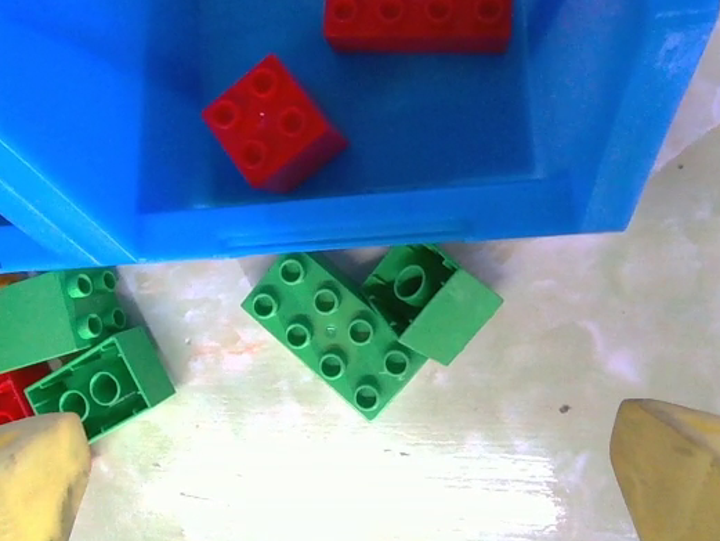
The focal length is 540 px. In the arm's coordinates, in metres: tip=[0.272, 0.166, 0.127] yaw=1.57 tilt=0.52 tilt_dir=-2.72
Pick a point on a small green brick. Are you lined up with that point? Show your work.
Small green brick: pixel (53, 314)
Spot straight below the gripper: (406, 342)
Gap right in the picture ≈ -0.132 m
Gap up in the picture ≈ 0.008 m
Picture right, in the arm's axes = (cos(yaw), sin(yaw)) = (cos(1.57), sin(1.57)) = (0.001, 1.000)
Picture up, in the arm's axes = (-sin(yaw), cos(yaw)) = (-1.000, 0.001)
Move = gap right × picture right + gap up × picture up = -0.132 × (0.001, 1.000) + 0.008 × (-1.000, 0.001) = (-0.008, -0.132) m
Goal = tip + move = (0.272, 0.166) + (-0.008, -0.132) = (0.264, 0.034) m
Length of the move = √((-0.008)² + (-0.132)²) = 0.132 m
Lined up (within 0.02 m)? 0.132 ≥ 0.02, so no
